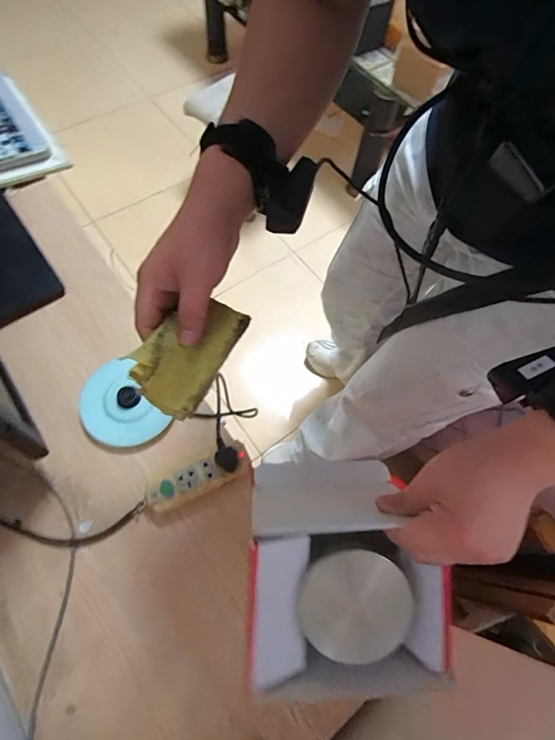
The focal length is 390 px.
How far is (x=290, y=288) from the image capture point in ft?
4.642

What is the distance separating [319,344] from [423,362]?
26.44 inches

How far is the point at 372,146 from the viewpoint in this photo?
1.390 m

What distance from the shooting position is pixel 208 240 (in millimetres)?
307

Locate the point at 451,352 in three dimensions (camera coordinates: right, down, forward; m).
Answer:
(0.210, -0.021, 0.470)

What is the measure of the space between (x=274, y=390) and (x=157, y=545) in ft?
2.778

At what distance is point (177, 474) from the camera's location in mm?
571

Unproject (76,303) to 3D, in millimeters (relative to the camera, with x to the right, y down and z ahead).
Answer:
(-378, -125, 733)

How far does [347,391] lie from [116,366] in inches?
15.77

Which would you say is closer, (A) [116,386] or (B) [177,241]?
(B) [177,241]

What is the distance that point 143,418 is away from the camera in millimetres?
616

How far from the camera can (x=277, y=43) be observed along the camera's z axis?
33.7 centimetres

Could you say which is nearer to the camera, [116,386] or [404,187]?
[404,187]

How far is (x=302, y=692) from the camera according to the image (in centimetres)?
30.5

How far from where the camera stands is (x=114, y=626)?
1.691ft

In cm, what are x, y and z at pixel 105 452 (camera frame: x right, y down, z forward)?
(-26.9, 13.0, 61.3)

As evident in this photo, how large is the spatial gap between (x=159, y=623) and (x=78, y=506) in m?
0.202

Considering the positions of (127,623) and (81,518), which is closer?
(127,623)

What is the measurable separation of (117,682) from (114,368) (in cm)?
43.3

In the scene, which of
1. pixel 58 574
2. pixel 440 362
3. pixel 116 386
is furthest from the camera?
pixel 116 386

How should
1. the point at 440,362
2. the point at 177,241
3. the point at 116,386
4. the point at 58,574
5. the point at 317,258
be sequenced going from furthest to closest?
the point at 317,258
the point at 116,386
the point at 58,574
the point at 440,362
the point at 177,241

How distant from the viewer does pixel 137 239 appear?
1494 mm

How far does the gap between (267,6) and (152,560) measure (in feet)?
2.097
